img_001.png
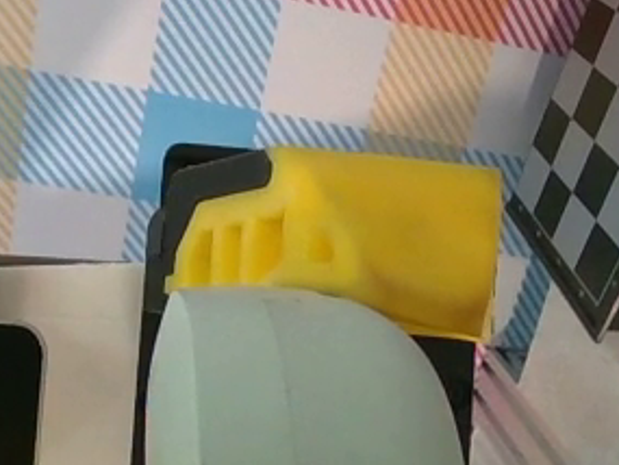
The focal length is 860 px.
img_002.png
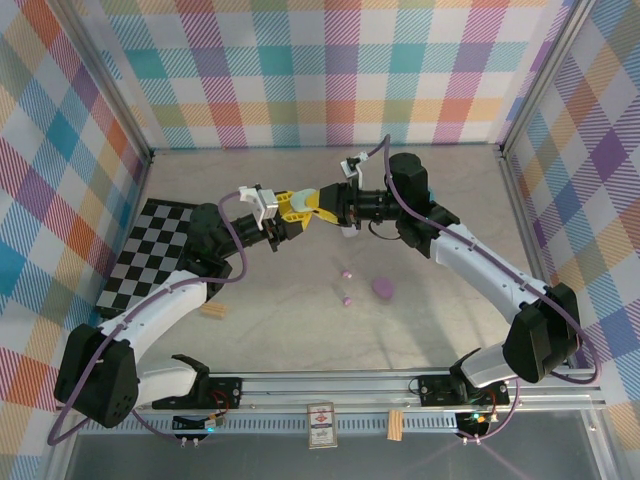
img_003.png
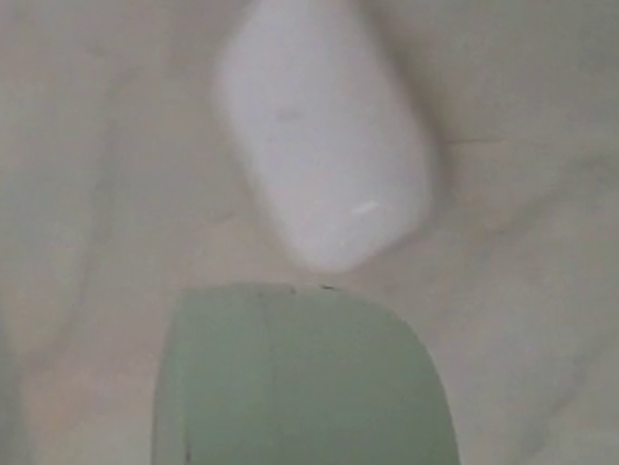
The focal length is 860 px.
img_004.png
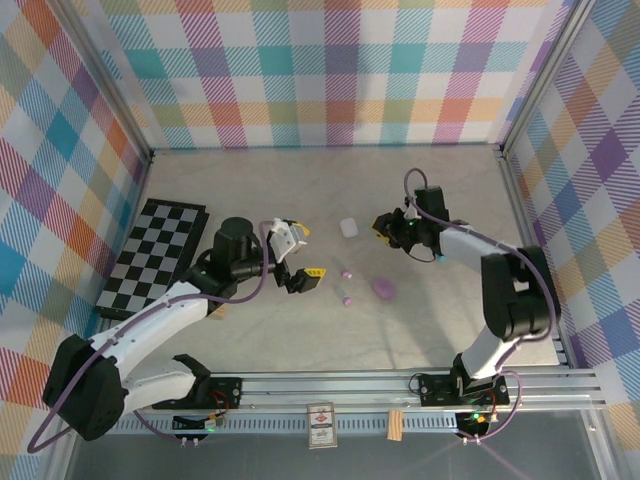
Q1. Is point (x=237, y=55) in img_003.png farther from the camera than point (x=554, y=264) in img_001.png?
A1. no

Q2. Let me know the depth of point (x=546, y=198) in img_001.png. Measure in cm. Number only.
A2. 63.5

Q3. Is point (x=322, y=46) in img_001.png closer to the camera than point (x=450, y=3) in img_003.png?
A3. no

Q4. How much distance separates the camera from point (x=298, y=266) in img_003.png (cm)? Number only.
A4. 21.9

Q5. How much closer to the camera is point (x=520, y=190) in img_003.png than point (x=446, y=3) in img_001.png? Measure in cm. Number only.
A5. 50.5

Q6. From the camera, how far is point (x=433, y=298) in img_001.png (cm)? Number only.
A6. 9.9

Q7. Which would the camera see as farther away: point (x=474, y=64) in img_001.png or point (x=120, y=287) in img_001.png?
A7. point (x=474, y=64) in img_001.png

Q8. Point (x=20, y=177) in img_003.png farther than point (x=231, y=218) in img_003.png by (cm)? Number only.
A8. 11.4

